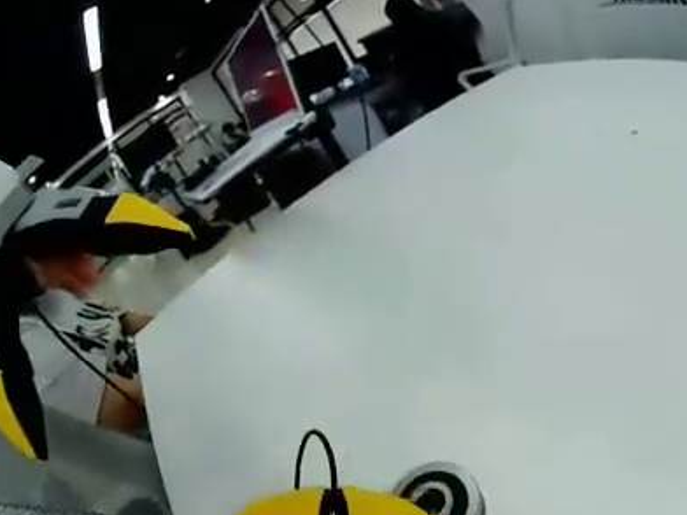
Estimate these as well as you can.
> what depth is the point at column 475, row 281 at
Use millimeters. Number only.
259
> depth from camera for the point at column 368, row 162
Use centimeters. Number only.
64.8
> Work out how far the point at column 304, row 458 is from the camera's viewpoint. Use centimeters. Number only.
19.6
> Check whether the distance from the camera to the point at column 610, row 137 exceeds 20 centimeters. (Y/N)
Y
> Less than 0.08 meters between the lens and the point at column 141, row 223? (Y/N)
N
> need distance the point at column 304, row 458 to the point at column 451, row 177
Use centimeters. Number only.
35.4
